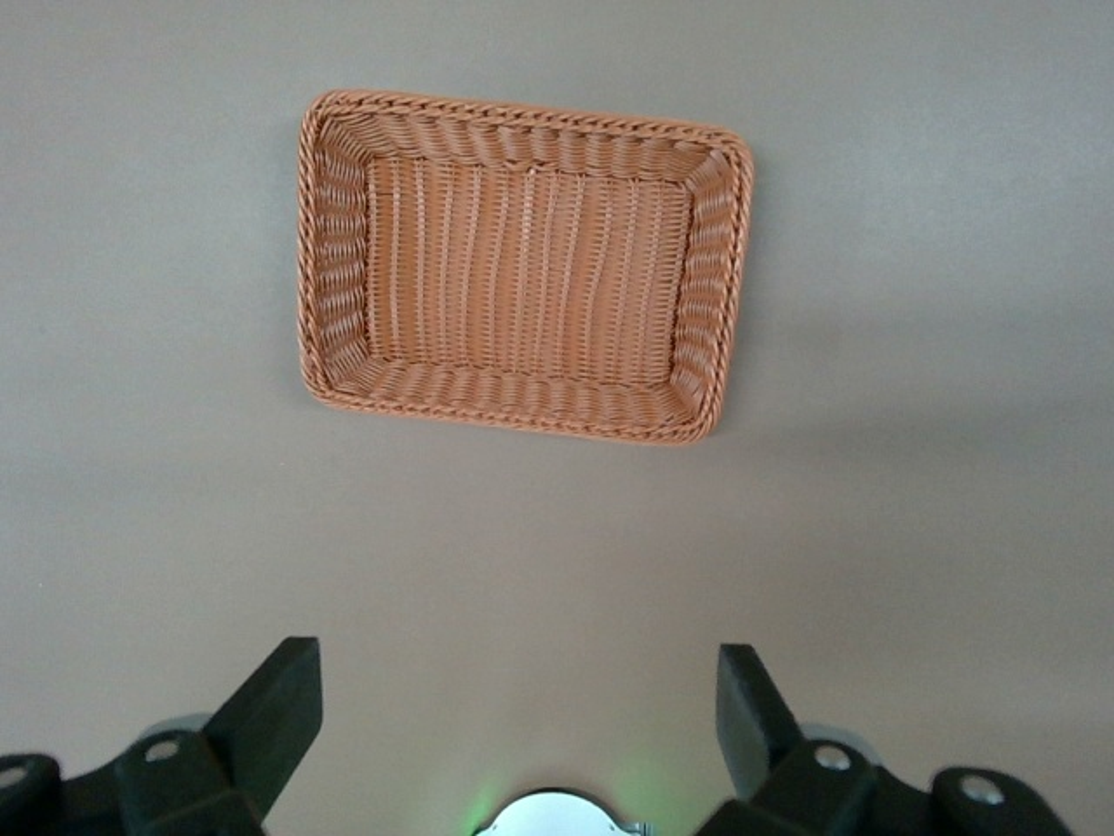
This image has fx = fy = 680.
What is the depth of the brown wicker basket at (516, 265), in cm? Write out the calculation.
Real span: about 34.3 cm
Edge pixels: (299, 243), (739, 290)
Span in pixels = sqrt((739 - 299)^2 + (290 - 243)^2) = 443 px
Depth = focal length * real span / span in pixels = 680 * 34.3 / 443 = 52.7 cm
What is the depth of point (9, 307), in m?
0.606
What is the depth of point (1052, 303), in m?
0.569
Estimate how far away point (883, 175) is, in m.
0.551
